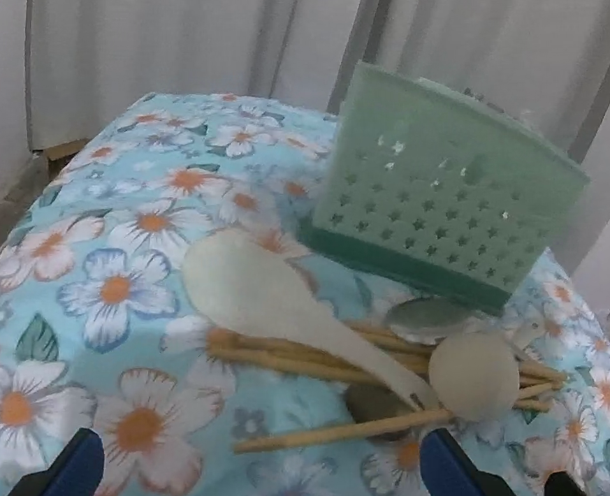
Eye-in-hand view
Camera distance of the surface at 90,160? 32.9 cm
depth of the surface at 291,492 14.3 cm
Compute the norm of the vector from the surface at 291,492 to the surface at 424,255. 19.7 cm
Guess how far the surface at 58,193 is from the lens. 27.8 cm
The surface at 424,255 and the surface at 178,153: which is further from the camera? The surface at 178,153
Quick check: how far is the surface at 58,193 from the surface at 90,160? 6.4 cm
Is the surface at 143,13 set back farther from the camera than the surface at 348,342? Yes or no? Yes
